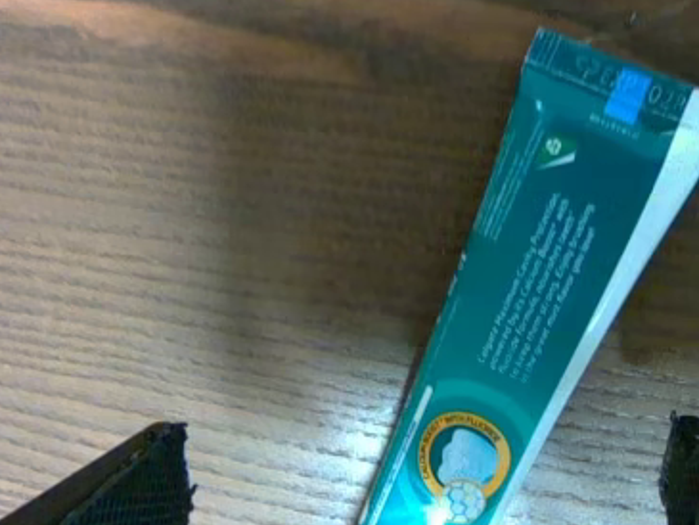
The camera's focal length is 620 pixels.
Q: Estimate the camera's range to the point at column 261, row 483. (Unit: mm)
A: Approx. 131 mm
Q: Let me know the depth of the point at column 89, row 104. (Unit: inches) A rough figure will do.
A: Approx. 5 in
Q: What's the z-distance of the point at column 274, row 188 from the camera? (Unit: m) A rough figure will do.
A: Approx. 0.12 m
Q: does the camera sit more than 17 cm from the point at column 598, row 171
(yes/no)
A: No
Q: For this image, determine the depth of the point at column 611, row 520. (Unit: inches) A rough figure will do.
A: Approx. 4 in
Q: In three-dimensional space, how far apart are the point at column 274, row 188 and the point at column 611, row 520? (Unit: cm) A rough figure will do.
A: Approx. 9 cm
